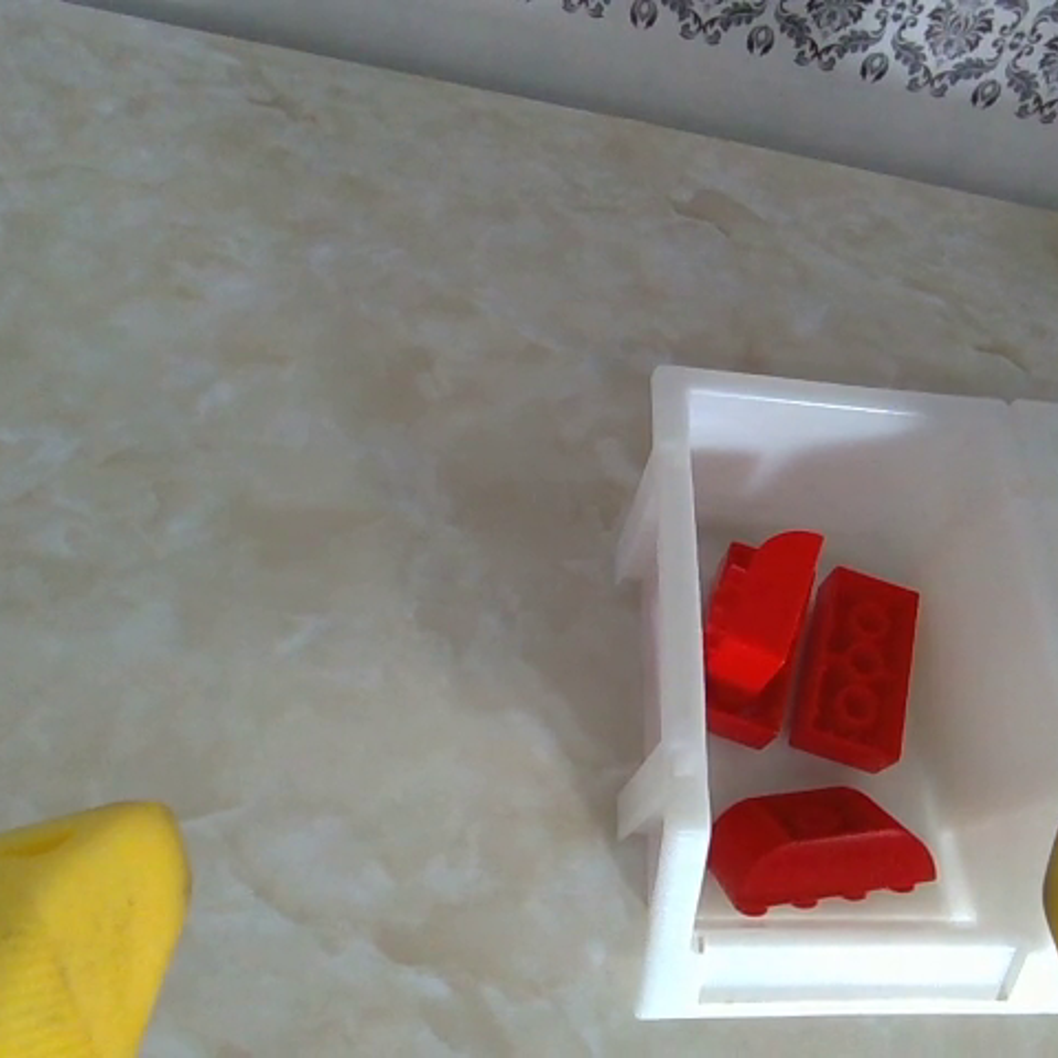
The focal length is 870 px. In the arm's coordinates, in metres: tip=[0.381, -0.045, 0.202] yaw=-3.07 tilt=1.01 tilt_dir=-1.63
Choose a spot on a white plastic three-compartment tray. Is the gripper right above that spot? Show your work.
White plastic three-compartment tray: at (968, 501)
Going straight down, the gripper lands at: (486, 975)
Error right in the picture ≈ 0.137 m
Error up in the picture ≈ 0.132 m
Picture right, in the arm's axes = (cos(yaw), sin(yaw)) = (cos(-3.07), sin(-3.07)) = (-0.997, -0.072)
Picture up, in the arm's axes = (-sin(yaw), cos(yaw)) = (0.072, -0.997)
Move = error right × picture right + error up × picture up = 0.137 × (-0.997, -0.072) + 0.132 × (0.072, -0.997) = (-0.127, -0.141) m
Goal = tip + move = (0.381, -0.045) + (-0.127, -0.141) = (0.254, -0.186) m
Length of the move = √((-0.127)² + (-0.141)²) = 0.190 m
Lined up (within 0.02 m)? 0.190 ≥ 0.02, so no
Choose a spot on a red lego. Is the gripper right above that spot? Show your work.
Red lego: at (807, 847)
Going straight down, the gripper lands at: (486, 975)
Error right in the picture ≈ 0.088 m
Error up in the picture ≈ 0.032 m
Picture right, in the arm's axes = (cos(yaw), sin(yaw)) = (cos(-3.07), sin(-3.07)) = (-0.997, -0.072)
Picture up, in the arm's axes = (-sin(yaw), cos(yaw)) = (0.072, -0.997)
Move = error right × picture right + error up × picture up = 0.088 × (-0.997, -0.072) + 0.032 × (0.072, -0.997) = (-0.085, -0.038) m
Goal = tip + move = (0.381, -0.045) + (-0.085, -0.038) = (0.296, -0.083) m
Length of the move = √((-0.085)² + (-0.038)²) = 0.093 m
Lined up (within 0.02 m)? 0.093 ≥ 0.02, so no
